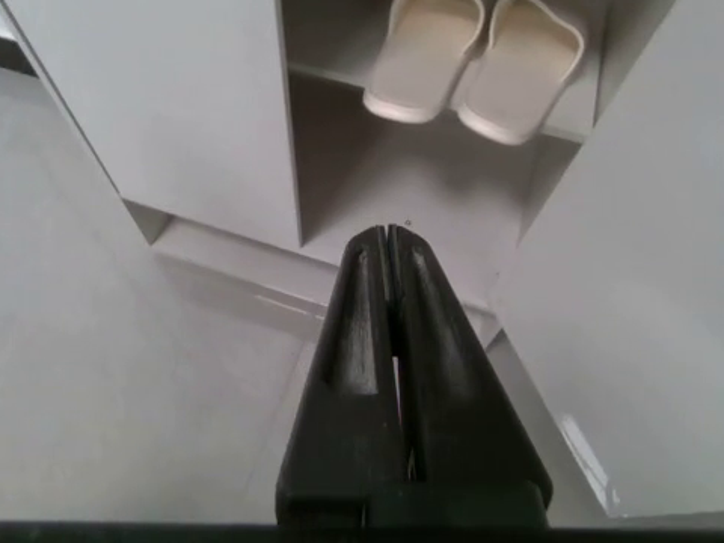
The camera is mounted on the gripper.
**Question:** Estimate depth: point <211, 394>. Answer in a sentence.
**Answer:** From the viewpoint of this photo, point <211, 394> is 723 millimeters away.

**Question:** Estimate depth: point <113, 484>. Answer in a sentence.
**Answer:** From the viewpoint of this photo, point <113, 484> is 675 millimeters away.

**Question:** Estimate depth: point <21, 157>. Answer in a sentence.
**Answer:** From the viewpoint of this photo, point <21, 157> is 950 millimeters away.

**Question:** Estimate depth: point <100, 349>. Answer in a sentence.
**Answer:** From the viewpoint of this photo, point <100, 349> is 755 millimeters away.

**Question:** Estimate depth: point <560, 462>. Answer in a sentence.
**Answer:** From the viewpoint of this photo, point <560, 462> is 675 millimeters away.

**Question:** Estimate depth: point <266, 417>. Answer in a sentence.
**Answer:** From the viewpoint of this photo, point <266, 417> is 708 millimeters away.

